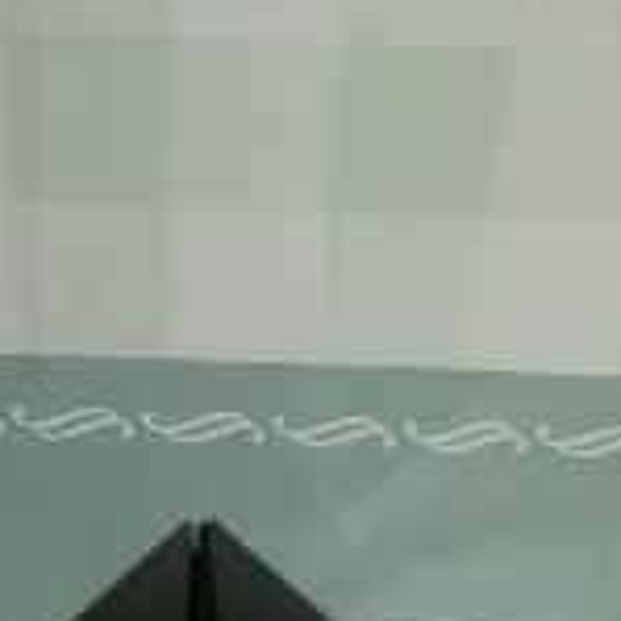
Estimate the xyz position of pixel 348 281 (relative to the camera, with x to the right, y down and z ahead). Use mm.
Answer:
(10, -8, 263)

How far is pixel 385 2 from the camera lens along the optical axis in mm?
243

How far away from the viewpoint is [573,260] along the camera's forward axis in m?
0.268

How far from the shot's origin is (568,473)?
0.939 ft

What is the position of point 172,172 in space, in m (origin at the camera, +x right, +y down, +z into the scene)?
(-0.036, -0.036, 0.249)

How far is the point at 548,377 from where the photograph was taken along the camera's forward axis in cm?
27.7

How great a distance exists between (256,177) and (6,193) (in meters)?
0.066

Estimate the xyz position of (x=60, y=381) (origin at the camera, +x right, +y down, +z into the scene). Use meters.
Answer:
(-0.070, 0.020, 0.262)

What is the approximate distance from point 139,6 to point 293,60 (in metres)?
0.040

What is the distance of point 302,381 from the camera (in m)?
0.270

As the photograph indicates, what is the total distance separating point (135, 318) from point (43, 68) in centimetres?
6.9

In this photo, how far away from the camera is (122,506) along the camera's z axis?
0.899ft

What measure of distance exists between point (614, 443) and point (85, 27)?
185 mm

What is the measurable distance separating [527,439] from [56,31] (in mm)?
170

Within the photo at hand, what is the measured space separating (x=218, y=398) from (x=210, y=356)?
0.013 meters

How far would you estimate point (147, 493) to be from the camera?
27.4 centimetres

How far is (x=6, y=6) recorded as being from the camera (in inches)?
9.13

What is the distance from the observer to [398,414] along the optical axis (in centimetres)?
27.6
